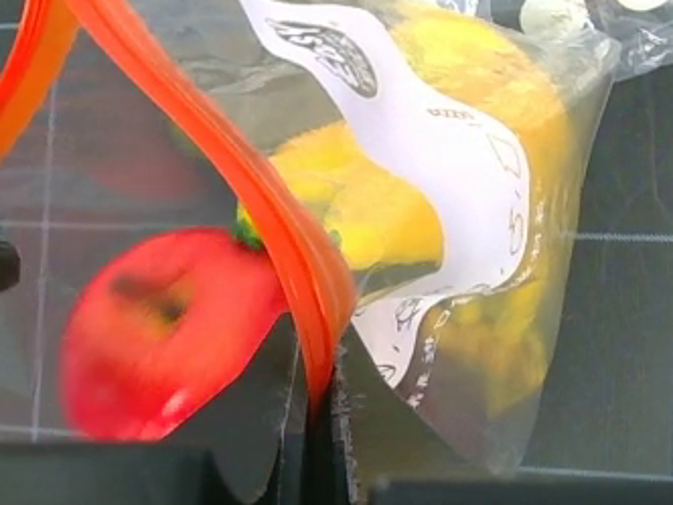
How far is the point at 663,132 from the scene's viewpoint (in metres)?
0.363

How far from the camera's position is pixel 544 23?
35.7cm

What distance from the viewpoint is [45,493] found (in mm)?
34

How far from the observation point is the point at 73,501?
3.5 cm

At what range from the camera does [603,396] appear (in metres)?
0.363

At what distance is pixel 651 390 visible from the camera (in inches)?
14.16

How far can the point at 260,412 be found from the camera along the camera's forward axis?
3.84 inches

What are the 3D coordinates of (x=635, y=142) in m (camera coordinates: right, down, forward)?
(0.137, -0.050, 0.365)

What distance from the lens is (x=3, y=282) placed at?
0.632 ft

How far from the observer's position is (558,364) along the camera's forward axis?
36.8 cm

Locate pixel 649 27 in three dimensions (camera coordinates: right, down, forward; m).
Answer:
(0.139, -0.100, 0.350)

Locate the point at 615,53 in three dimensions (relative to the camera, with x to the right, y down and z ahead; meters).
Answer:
(0.124, -0.088, 0.352)
